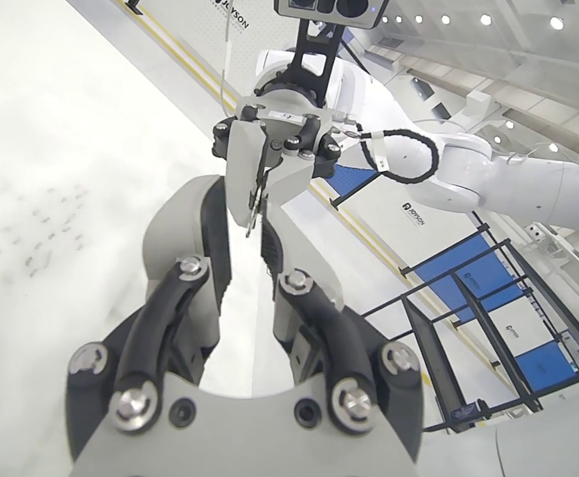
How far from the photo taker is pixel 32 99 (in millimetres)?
267

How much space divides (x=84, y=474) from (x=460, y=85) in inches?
307.99

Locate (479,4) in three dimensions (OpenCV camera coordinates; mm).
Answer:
(3732, -4515, 5527)

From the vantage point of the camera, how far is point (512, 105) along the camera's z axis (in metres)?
5.727

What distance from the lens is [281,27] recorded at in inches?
96.67

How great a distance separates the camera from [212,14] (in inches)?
91.77

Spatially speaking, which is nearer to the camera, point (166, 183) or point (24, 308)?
point (24, 308)

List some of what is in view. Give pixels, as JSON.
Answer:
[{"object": "key", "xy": [254, 205]}]

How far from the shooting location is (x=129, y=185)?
1.080ft

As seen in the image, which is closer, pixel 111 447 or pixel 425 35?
pixel 111 447

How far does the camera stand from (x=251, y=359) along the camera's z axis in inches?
14.43

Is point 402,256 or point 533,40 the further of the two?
point 533,40

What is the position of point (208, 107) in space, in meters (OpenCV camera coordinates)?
(-0.696, -1.141, 2.437)

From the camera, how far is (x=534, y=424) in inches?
14.02

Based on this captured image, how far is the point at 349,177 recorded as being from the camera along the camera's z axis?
3443mm

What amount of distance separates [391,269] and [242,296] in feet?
12.921

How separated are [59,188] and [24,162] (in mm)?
37

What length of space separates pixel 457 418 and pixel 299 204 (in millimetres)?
1962
